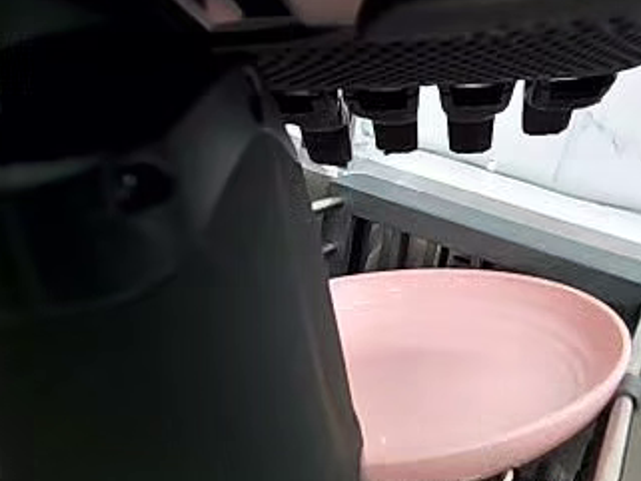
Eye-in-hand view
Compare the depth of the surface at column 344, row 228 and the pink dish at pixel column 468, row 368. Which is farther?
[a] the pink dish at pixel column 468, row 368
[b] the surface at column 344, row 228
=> [b] the surface at column 344, row 228
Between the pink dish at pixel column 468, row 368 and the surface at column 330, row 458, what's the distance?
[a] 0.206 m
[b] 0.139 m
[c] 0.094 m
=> [a] 0.206 m
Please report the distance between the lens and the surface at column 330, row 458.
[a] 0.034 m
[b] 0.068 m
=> [b] 0.068 m
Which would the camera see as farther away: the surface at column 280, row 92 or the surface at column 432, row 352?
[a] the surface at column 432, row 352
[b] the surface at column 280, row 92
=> [a] the surface at column 432, row 352
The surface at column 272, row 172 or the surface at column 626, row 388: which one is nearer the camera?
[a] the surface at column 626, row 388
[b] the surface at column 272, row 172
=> [b] the surface at column 272, row 172
